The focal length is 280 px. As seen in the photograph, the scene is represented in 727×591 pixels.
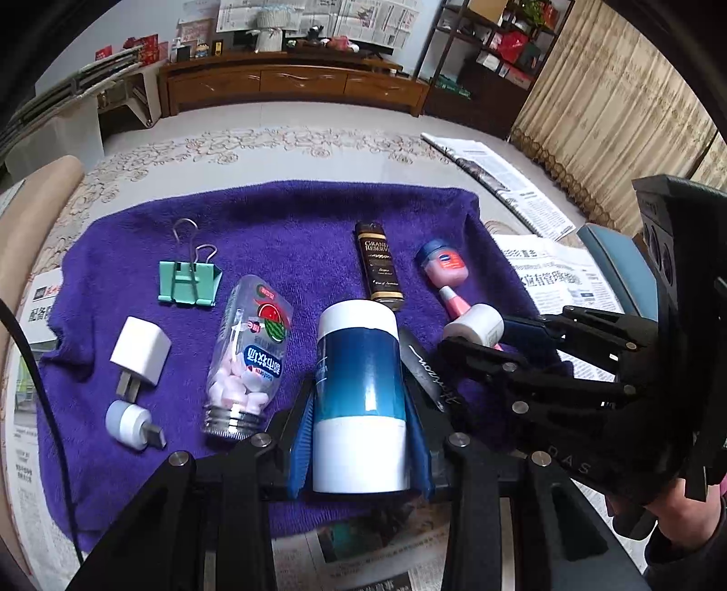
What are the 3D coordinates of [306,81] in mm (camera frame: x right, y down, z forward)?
(-331, -1493, 1283)

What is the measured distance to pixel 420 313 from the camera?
7.55 inches

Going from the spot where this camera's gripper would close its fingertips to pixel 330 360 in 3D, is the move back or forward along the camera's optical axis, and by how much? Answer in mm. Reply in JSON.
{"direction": "back", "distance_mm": 29}

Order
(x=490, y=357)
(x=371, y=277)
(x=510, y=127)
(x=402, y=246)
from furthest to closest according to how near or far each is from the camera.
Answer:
(x=510, y=127) → (x=402, y=246) → (x=371, y=277) → (x=490, y=357)

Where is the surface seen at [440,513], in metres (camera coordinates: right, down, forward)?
(0.047, 0.115, 0.129)

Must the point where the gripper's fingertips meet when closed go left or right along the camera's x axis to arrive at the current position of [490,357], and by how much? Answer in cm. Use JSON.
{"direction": "right", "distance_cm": 6.5}

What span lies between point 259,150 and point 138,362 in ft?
0.908

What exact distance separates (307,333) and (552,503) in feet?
0.486

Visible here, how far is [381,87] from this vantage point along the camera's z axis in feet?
4.711

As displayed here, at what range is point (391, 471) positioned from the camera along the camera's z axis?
8.3cm

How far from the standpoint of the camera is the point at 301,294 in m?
0.178

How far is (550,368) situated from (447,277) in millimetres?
102

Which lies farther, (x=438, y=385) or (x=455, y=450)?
(x=438, y=385)

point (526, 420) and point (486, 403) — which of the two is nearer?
point (526, 420)

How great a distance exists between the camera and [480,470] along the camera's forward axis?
0.204 ft

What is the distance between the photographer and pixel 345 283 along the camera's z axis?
190 mm

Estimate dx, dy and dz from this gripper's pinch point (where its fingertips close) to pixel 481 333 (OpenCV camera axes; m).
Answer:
(0.066, -0.026, 0.010)

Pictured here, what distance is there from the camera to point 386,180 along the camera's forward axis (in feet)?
0.945

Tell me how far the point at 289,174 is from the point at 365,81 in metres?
1.805

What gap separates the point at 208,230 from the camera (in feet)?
0.594

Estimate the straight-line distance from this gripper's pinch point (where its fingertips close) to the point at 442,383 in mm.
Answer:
56

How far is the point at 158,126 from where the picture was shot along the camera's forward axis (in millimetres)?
1059

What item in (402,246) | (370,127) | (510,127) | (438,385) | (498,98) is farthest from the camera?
(510,127)

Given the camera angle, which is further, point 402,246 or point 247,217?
point 402,246

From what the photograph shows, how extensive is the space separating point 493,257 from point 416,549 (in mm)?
218

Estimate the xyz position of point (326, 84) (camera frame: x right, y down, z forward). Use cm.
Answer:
(-20.9, -150.2, 133.9)

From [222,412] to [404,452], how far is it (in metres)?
0.078
